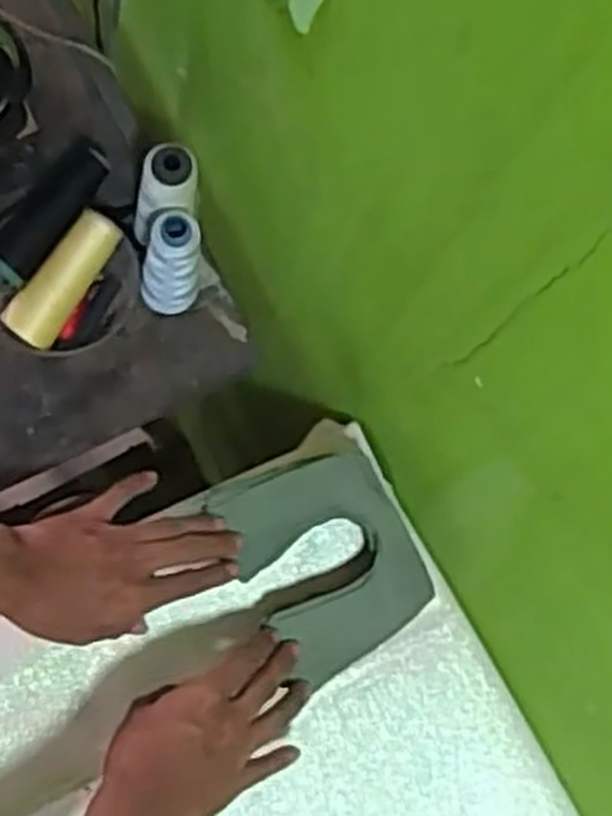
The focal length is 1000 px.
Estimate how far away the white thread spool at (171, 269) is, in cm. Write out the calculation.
Edges: (175, 209), (171, 316)
Actual size ≈ 8.3 cm
Size in pixels = √((175 − 171)² + (316 − 209)²) = 107 px
Depth = focal length × actual size / size in pixels = 1000 × 8.3 / 107 = 77.6 cm
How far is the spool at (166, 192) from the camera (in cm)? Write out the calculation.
Edges: (154, 146), (144, 244)
Actual size ≈ 7.7 cm
Size in pixels = √((154 − 144)² + (244 − 146)²) = 99 px
Depth = focal length × actual size / size in pixels = 1000 × 7.7 / 99 = 77.8 cm
